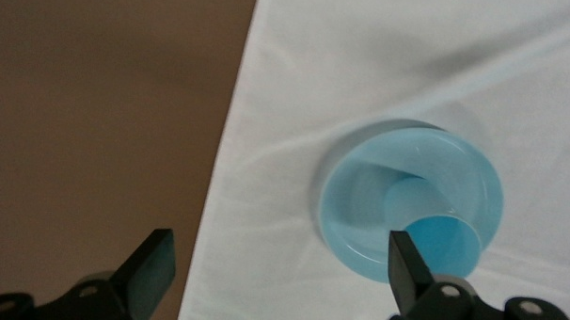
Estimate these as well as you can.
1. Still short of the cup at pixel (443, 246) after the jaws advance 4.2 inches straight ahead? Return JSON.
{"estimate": true}
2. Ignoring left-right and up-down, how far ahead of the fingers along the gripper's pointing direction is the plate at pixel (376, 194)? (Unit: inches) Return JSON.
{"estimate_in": 8.3}
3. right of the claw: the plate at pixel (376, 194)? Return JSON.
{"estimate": true}
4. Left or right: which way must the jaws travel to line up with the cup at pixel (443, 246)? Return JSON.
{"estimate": "right"}
